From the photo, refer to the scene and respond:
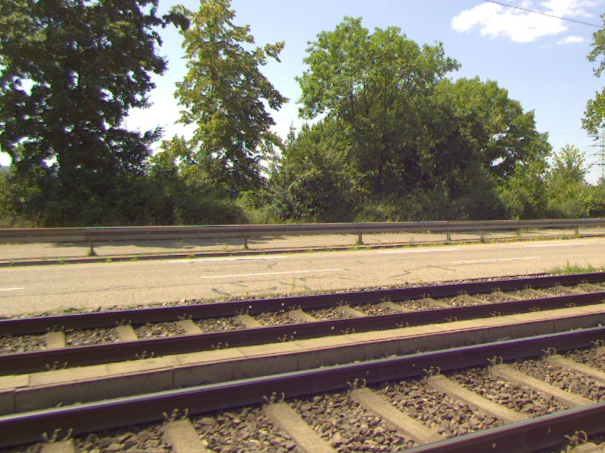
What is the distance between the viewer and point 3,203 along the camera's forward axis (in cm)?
1869

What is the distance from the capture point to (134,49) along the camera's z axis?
2194 centimetres

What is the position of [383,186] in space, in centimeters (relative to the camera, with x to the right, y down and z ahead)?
(427, -203, 3024)

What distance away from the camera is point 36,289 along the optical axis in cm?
1012

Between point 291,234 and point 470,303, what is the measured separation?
13189 millimetres

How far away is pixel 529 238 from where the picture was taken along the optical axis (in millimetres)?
21271

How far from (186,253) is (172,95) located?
15.3m

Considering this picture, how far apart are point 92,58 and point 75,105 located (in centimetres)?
198

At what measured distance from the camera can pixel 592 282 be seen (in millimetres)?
9454

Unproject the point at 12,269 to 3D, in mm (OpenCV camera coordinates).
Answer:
(-5911, 805, 13050)

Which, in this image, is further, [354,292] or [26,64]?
[26,64]

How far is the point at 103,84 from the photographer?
2304 centimetres

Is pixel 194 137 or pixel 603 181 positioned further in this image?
pixel 603 181

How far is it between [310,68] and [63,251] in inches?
732

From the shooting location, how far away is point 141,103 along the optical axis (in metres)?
22.5

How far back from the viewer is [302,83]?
30949 mm

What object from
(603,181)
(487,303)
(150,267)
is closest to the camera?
(487,303)

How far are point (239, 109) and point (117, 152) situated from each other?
771 cm

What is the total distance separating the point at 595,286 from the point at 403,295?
11.5 ft

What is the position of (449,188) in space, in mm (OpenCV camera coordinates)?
(8048, -1965, 30968)

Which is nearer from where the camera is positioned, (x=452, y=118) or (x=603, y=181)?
(x=452, y=118)

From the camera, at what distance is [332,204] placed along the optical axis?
76.6 ft

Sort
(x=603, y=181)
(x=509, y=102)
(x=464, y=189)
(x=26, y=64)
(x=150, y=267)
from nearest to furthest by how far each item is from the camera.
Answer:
(x=150, y=267), (x=26, y=64), (x=464, y=189), (x=603, y=181), (x=509, y=102)
